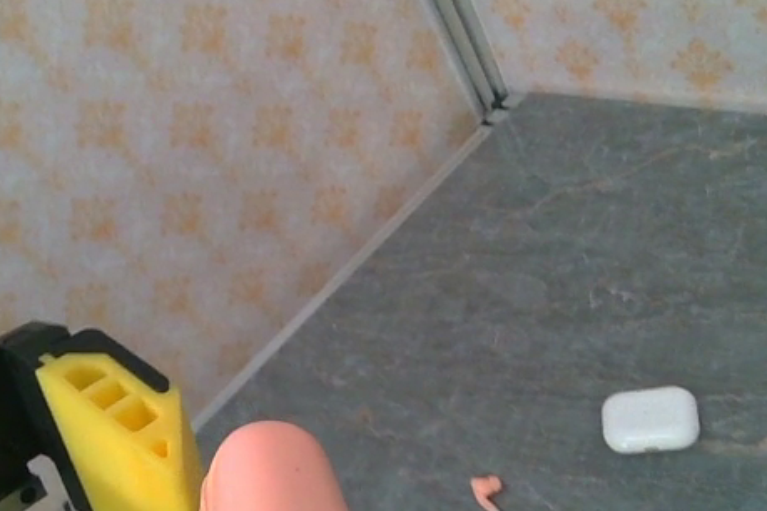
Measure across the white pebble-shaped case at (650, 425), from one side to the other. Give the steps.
Actual size ~ 4.3 cm
Opposite edges: (648, 389), (652, 452)
Size in the image = sqrt((652 - 648)**2 + (452 - 389)**2) = 63 px
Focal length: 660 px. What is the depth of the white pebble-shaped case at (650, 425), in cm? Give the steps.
Distance = focal length * actual size / size in the image = 660 * 4.3 / 63 = 45.0 cm
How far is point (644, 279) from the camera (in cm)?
53.0
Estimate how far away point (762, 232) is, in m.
0.498
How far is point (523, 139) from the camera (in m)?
0.732
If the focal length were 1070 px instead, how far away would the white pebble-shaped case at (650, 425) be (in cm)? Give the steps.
Distance = focal length * actual size / size in the image = 1070 * 4.3 / 63 = 73.0 cm
